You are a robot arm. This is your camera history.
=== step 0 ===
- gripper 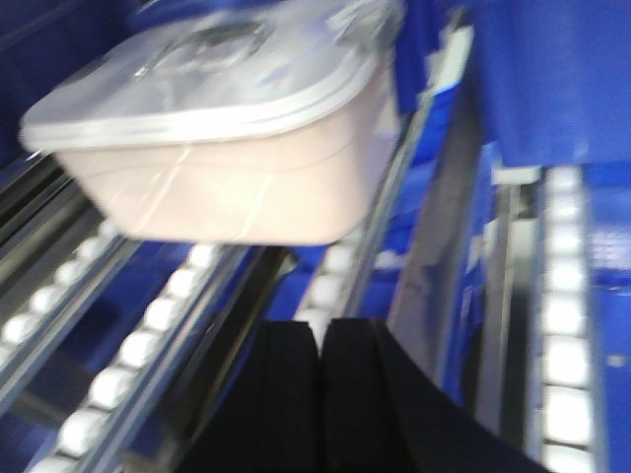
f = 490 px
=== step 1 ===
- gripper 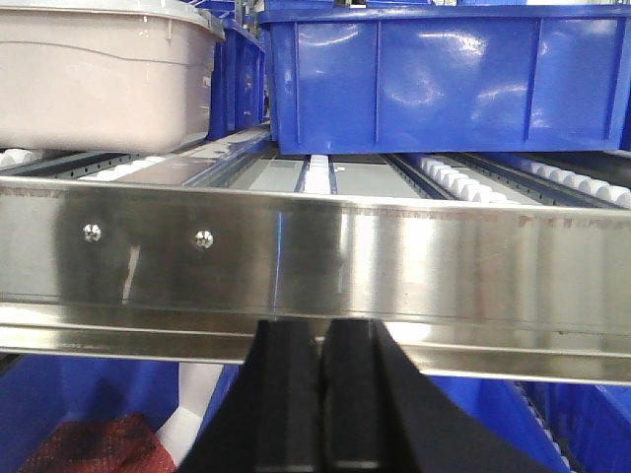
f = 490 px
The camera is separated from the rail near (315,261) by 247 mm.
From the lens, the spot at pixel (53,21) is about 464 mm away.
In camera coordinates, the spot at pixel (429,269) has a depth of 247 mm.
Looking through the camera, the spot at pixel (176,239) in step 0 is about 435 mm away.
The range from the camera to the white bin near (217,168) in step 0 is 352 mm.
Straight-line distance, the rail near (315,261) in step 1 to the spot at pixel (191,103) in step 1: 387 mm.
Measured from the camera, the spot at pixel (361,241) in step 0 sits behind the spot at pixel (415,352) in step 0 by 137 mm.
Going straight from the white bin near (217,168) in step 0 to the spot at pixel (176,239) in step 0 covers 113 mm.
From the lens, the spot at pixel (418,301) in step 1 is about 250 mm away.
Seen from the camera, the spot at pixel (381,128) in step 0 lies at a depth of 404 mm.
